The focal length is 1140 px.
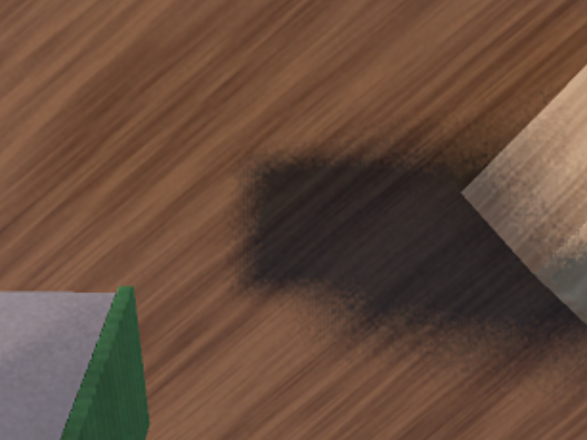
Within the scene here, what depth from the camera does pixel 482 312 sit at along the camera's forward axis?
182mm

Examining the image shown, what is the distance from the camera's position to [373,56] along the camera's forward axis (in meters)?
0.165

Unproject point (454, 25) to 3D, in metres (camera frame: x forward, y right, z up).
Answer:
(0.165, 0.024, 0.028)

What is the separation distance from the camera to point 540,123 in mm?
168

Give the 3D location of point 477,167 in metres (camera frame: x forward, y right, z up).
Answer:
(0.173, 0.028, 0.008)

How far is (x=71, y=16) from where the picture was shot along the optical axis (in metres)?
0.157

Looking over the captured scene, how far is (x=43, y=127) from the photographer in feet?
0.530

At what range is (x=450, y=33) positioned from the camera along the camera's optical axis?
0.542ft

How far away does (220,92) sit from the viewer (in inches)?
6.43

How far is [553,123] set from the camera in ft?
0.540

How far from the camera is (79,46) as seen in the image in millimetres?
158
